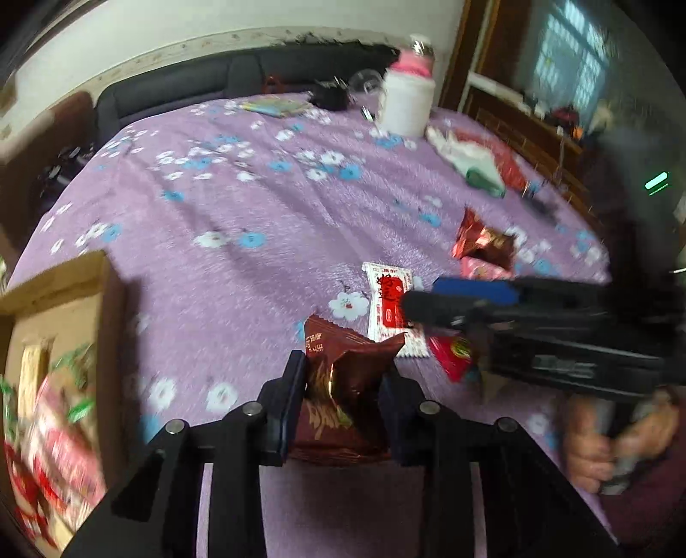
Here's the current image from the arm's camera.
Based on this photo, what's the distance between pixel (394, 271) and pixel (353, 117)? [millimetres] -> As the crow flies, pixel (394, 271) to pixel (353, 117) is 346 mm.
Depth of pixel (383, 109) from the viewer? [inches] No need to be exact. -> Along the camera's viewing axis, pixel (383, 109) is 13 in out.
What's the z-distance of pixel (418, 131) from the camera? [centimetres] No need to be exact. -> Pixel (418, 131) lies at roughly 36 cm from the camera.
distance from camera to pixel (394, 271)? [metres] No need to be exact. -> Pixel (394, 271) lies at roughly 0.20 m from the camera.
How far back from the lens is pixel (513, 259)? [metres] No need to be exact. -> The distance from the camera to pixel (513, 259) is 0.23 m.
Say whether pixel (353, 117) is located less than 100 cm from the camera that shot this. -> Yes
